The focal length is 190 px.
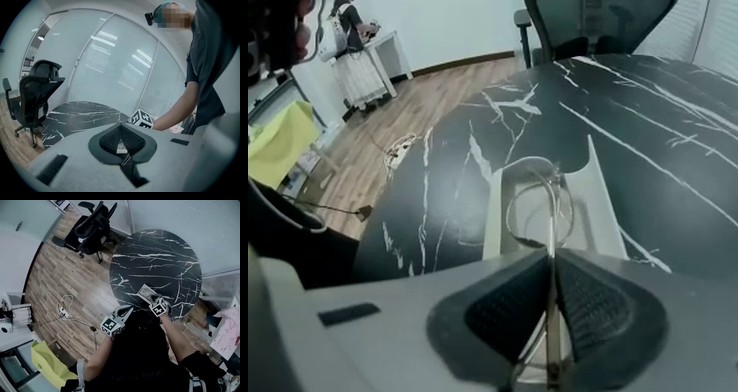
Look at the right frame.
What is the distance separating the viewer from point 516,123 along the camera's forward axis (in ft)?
0.811

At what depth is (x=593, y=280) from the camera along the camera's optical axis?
0.074 metres

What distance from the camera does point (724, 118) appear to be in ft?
0.443

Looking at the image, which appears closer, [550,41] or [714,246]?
[714,246]

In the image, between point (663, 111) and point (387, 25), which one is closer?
point (663, 111)

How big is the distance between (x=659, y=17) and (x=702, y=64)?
0.225 metres

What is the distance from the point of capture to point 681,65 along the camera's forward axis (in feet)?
0.727

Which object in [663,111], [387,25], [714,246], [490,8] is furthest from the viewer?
[387,25]

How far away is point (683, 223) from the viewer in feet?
0.386

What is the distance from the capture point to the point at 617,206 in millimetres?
149

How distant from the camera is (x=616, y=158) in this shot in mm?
173

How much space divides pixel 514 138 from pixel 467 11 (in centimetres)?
236.9

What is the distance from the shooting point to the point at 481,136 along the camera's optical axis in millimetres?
249

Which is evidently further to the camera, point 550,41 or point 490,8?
point 490,8

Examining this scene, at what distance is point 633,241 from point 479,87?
1917mm

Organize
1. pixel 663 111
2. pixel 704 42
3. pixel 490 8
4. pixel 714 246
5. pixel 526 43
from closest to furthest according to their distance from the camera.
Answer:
pixel 714 246 < pixel 663 111 < pixel 704 42 < pixel 526 43 < pixel 490 8

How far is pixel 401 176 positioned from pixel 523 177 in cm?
16.2

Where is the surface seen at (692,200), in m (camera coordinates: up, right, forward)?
(-0.015, 0.184, 0.122)

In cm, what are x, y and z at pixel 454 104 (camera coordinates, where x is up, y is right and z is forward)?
(78.3, -36.9, 161.4)

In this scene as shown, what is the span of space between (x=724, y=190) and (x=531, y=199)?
207 mm

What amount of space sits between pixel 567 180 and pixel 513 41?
2381 mm

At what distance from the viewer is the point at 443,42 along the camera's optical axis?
1.903 meters

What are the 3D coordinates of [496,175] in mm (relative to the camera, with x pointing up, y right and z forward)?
(21, 4, 200)
